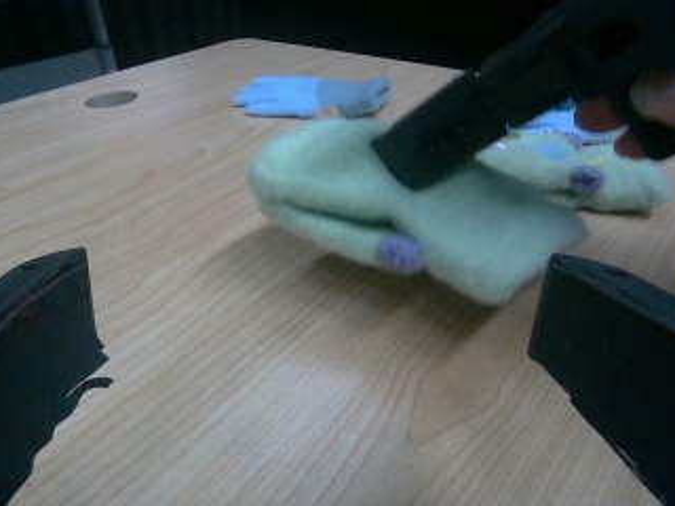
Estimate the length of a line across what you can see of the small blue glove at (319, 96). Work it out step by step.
Actual size ≈ 12.9 cm
Edge pixels: (235, 96), (389, 96)
Apparent size = 389 - 235 = 154 px
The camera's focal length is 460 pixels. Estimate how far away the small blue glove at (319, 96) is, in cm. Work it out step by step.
Depth = focal length * actual size / apparent size = 460 * 12.9 / 154 = 38.5 cm
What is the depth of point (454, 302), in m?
0.18
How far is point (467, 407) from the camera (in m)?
0.15
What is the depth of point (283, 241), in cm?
22.7
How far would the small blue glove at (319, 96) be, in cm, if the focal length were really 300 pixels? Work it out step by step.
Depth = focal length * actual size / apparent size = 300 * 12.9 / 154 = 25.1 cm
